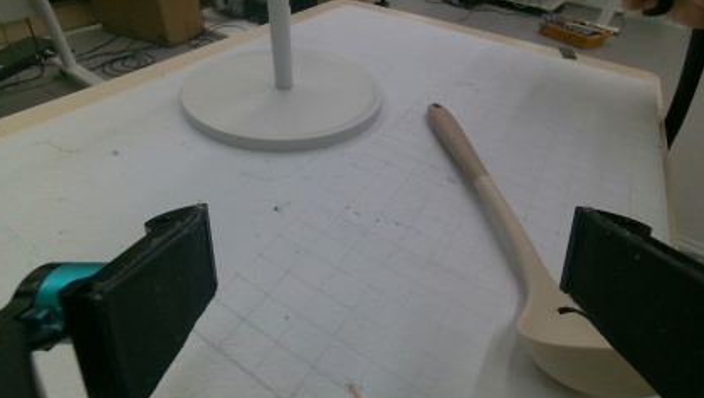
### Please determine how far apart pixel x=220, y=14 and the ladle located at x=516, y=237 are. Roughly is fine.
About 2569 mm.

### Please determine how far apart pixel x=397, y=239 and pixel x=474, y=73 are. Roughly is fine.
About 324 mm.

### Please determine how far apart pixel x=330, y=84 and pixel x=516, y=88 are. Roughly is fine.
About 236 mm.

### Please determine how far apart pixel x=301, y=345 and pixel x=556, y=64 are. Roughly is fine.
About 536 mm.

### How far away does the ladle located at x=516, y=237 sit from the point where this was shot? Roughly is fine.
About 246 mm.

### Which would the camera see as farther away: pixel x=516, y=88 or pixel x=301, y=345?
Pixel x=516, y=88.

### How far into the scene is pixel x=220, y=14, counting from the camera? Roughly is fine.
About 2305 mm.

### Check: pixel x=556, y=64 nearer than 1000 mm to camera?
Yes.

